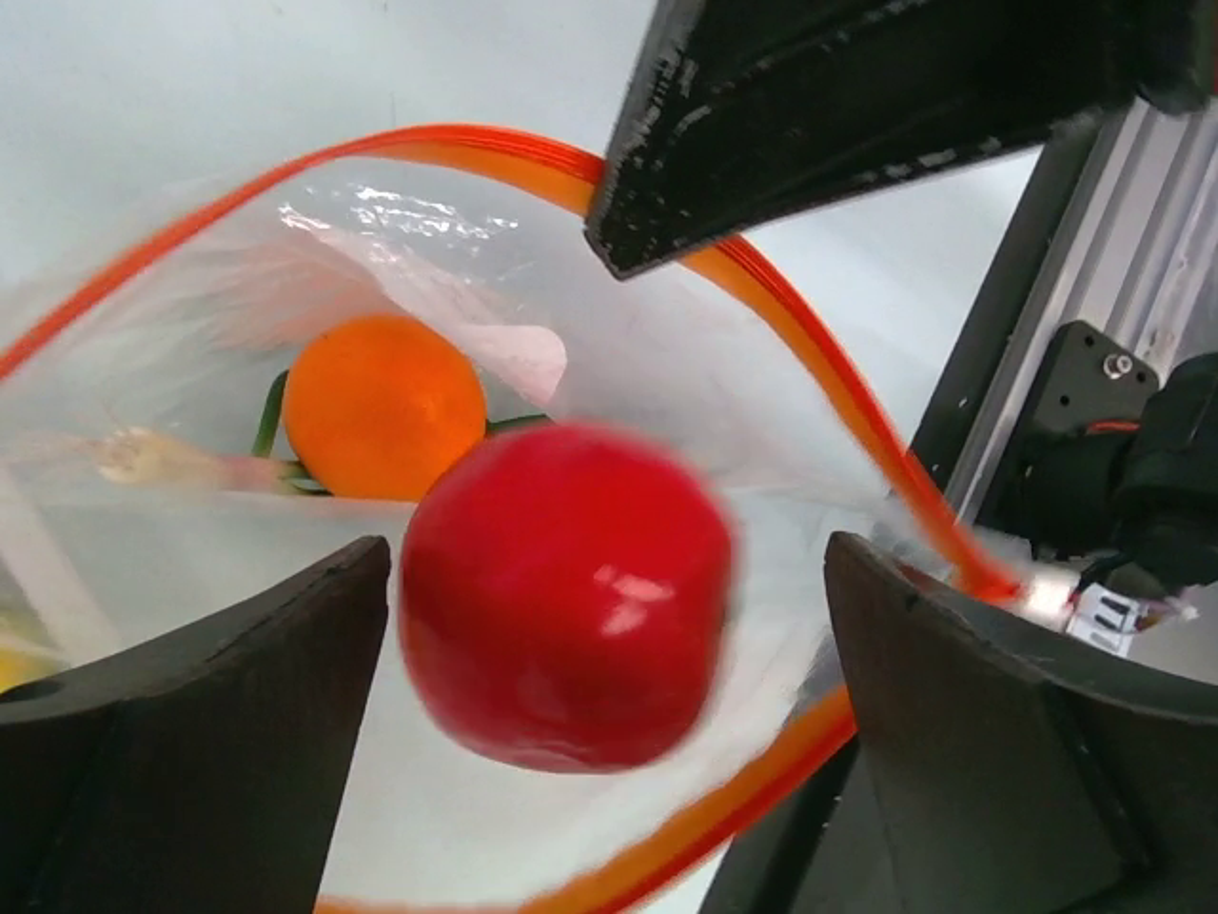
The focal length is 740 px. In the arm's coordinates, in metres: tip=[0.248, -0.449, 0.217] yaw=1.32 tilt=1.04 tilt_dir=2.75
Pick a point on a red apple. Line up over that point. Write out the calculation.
Red apple: at (566, 595)
Where the gripper would land: (603, 540)
Offset right in the image ≈ -0.011 m
Offset up in the image ≈ -0.009 m
Image right, in the arm's axes = (cos(yaw), sin(yaw)) = (cos(1.32), sin(1.32)) = (0.248, 0.969)
Image up, in the arm's axes = (-sin(yaw), cos(yaw)) = (-0.969, 0.248)
Move = offset right × image right + offset up × image up = -0.011 × (0.248, 0.969) + (-0.009) × (-0.969, 0.248) = (0.006, -0.013) m
Target = tip + move = (0.248, -0.449) + (0.006, -0.013) = (0.254, -0.462) m
Length of the move = √(0.006² + (-0.013)²) = 0.014 m
Lined up already (within 0.02 m)? 0.014 < 0.02, so yes
